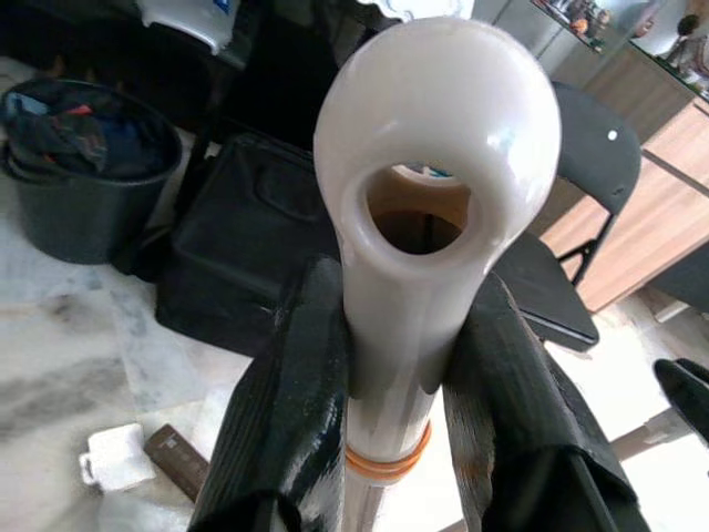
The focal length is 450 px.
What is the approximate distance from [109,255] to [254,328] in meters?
0.341

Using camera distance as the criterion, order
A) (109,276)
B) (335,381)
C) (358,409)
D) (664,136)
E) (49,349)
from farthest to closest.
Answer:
(664,136) > (109,276) > (49,349) > (358,409) > (335,381)

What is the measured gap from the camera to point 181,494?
748 mm

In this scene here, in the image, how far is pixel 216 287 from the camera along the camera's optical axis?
0.827 meters

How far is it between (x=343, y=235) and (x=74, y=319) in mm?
957

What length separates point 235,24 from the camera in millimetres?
895

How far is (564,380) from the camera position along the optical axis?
6.5 centimetres

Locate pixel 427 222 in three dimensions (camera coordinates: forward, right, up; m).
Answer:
(0.069, 0.010, 0.007)

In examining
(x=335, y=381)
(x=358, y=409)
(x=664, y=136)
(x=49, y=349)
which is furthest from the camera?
(x=664, y=136)

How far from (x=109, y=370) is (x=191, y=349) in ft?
0.503

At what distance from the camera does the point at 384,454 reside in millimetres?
108

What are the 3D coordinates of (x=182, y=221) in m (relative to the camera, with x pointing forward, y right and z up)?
(0.832, -0.324, 0.082)

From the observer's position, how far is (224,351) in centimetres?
96.2

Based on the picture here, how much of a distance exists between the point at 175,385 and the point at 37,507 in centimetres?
26.8

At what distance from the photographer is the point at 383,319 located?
0.230ft

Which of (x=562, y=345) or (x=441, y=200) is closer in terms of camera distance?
(x=441, y=200)

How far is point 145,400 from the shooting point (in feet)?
2.703

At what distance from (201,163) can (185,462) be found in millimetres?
633

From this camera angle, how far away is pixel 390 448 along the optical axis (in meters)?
0.106

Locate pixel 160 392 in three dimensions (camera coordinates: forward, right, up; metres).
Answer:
(0.844, -0.370, -0.238)

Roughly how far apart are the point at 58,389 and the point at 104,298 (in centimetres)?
20.0

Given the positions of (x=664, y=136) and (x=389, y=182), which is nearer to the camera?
(x=389, y=182)

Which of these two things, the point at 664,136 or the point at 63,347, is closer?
the point at 63,347
